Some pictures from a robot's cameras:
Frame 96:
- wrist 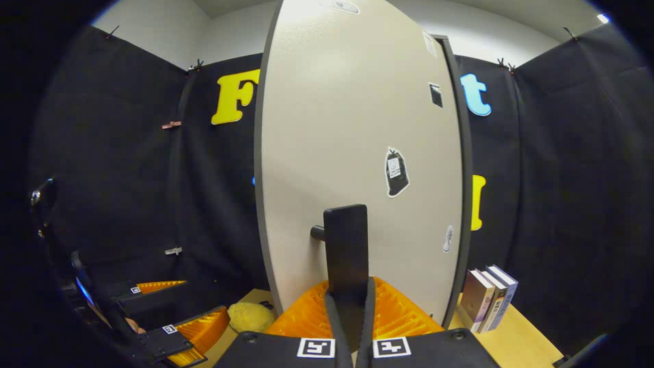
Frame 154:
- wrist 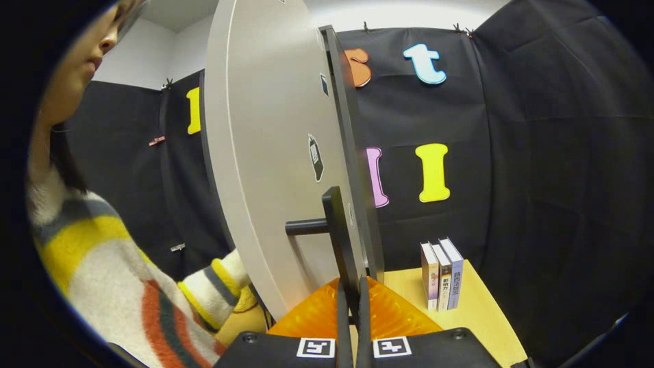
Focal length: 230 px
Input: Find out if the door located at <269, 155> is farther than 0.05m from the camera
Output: Yep
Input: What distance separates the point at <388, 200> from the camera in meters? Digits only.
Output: 0.910
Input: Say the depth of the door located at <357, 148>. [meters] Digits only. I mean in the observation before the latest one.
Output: 0.166
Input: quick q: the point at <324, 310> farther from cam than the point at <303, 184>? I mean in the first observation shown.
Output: Nope
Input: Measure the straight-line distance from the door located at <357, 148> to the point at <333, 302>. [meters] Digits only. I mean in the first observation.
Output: 0.123
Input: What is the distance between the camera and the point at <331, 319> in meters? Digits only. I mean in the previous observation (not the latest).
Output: 0.089
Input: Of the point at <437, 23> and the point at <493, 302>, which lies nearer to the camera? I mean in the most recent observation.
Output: point at <493, 302>
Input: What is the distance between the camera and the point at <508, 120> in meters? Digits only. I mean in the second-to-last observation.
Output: 0.739
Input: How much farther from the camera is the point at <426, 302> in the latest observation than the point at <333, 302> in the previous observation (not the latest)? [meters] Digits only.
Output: 0.440
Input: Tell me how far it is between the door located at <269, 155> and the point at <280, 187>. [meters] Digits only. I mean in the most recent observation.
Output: 0.022
